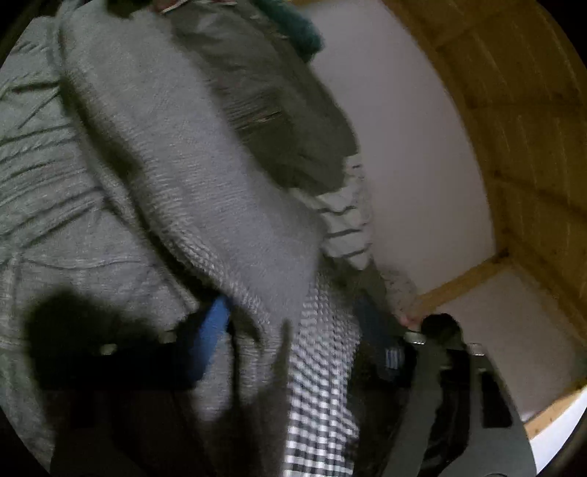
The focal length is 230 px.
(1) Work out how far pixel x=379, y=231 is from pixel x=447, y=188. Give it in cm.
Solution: About 43.4 centimetres apart.
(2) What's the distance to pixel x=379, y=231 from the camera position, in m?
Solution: Estimated at 1.093 metres.
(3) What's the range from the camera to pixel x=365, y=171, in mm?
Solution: Roughly 1002 millimetres from the viewpoint.
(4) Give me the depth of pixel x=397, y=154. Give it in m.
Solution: About 0.935 metres.
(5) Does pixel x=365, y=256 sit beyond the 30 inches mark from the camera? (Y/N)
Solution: N
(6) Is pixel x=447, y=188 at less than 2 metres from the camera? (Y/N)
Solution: Y
